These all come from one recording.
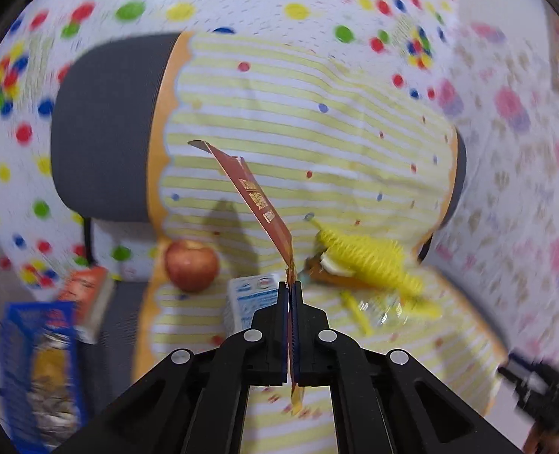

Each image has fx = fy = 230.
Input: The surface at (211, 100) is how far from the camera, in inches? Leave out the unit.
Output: 9.6
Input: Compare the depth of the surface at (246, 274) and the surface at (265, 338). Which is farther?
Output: surface at (246, 274)
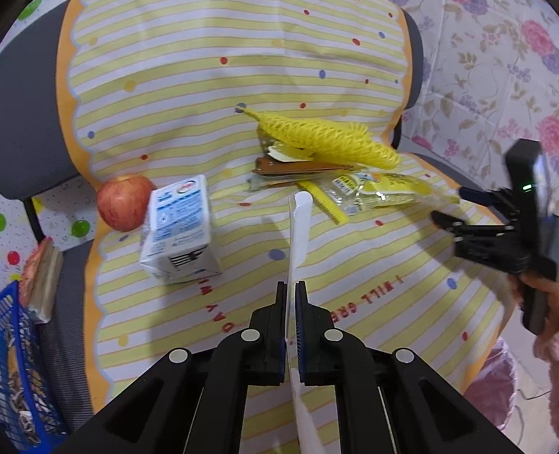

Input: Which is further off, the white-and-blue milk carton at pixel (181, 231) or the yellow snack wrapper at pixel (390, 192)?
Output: yellow snack wrapper
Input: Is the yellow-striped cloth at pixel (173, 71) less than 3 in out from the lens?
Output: No.
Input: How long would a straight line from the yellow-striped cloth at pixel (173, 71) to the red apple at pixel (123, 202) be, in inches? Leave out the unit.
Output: 6.2
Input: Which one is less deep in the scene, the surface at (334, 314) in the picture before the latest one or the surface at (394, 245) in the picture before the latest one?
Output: surface at (334, 314) in the picture before the latest one
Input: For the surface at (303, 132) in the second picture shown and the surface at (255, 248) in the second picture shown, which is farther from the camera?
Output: surface at (303, 132) in the second picture shown
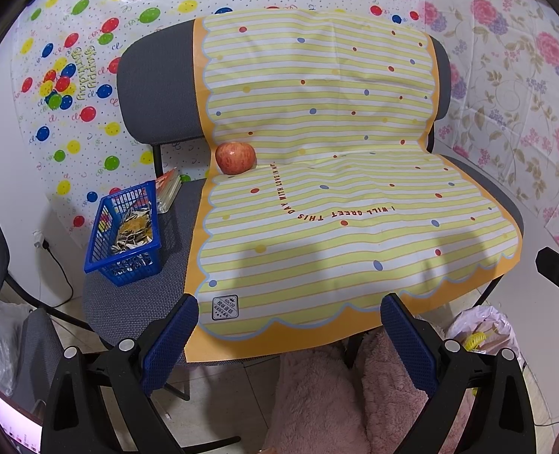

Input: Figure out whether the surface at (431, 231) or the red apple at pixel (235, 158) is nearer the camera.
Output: surface at (431, 231)
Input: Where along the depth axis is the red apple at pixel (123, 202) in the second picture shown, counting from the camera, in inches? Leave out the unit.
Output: 8.6
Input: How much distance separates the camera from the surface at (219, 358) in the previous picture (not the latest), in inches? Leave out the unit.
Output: 2.5
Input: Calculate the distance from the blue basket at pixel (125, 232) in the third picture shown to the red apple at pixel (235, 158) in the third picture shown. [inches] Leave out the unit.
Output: 9.7
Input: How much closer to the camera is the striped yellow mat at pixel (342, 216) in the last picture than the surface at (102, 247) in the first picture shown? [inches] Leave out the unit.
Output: 4.0
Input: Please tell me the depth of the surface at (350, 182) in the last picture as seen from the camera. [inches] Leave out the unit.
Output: 14.9
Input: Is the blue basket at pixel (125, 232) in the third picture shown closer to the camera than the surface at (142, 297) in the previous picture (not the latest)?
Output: No.
